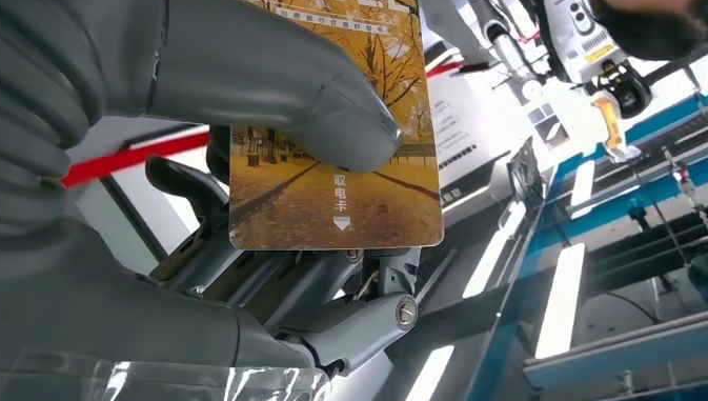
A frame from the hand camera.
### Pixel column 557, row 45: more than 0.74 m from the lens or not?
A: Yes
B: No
A: Yes

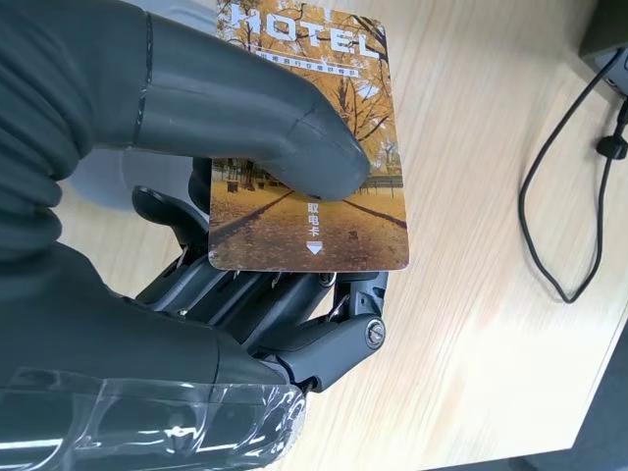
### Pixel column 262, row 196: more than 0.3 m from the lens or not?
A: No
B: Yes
A: No

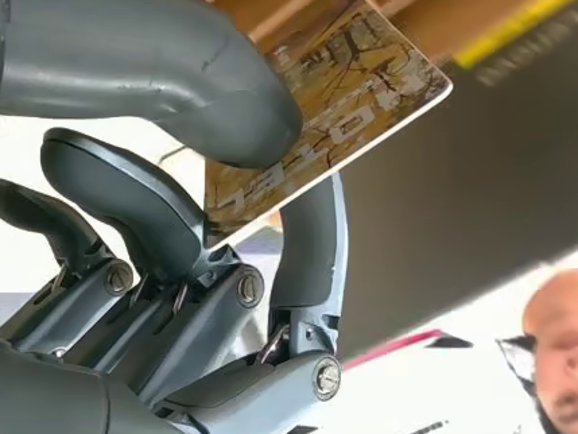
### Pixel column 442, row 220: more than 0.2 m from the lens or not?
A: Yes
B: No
A: Yes

